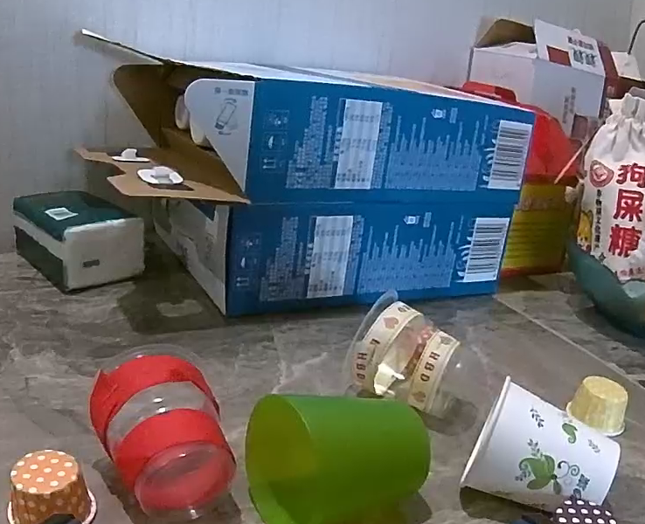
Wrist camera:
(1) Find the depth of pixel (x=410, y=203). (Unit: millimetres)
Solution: 575 mm
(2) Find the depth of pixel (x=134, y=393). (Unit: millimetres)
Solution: 309 mm
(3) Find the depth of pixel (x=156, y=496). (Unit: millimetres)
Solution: 289 mm
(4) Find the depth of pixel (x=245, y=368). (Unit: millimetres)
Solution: 462 mm
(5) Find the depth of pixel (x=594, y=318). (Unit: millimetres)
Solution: 642 mm
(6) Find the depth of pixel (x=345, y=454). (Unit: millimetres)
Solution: 288 mm
